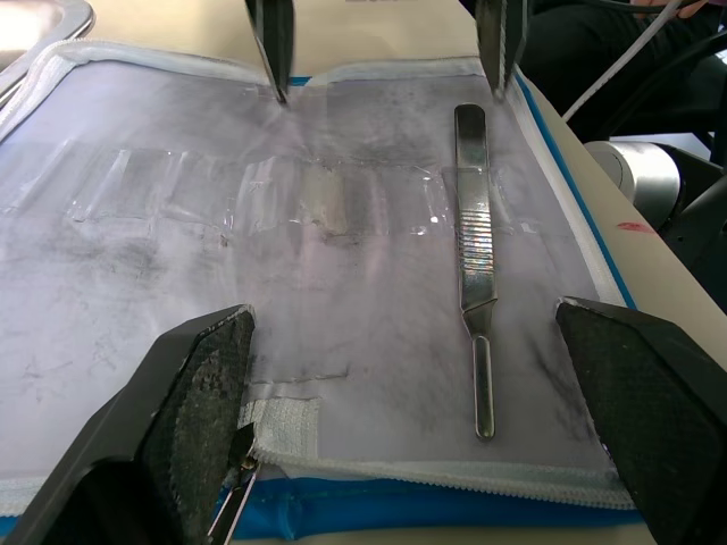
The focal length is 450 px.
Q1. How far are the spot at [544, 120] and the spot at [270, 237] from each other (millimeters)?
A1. 94 millimeters

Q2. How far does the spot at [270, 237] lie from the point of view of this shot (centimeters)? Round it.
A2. 12 centimeters

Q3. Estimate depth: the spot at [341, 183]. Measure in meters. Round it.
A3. 0.13 meters

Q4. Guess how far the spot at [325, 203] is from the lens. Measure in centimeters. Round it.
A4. 12 centimeters

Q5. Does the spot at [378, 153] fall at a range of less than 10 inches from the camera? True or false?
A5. true

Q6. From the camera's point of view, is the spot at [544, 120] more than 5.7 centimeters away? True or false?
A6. true

